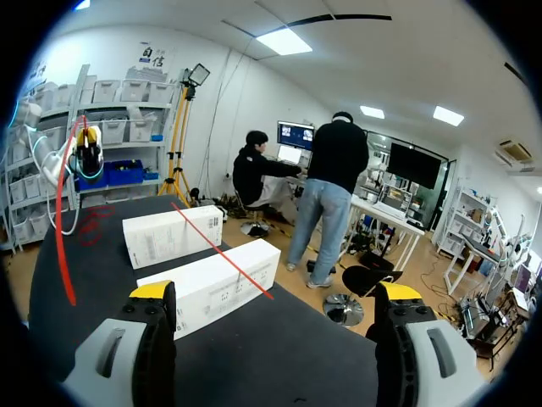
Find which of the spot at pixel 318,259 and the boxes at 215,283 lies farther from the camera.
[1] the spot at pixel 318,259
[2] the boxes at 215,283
[1] the spot at pixel 318,259
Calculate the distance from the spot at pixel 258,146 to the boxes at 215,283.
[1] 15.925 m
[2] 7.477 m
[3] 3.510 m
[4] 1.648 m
[4] 1.648 m
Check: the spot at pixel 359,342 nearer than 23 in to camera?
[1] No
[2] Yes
[2] Yes
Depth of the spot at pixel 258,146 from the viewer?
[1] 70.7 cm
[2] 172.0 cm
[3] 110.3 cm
[2] 172.0 cm
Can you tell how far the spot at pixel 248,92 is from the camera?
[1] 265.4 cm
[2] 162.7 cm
[1] 265.4 cm
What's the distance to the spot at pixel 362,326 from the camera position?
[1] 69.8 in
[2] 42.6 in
[2] 42.6 in
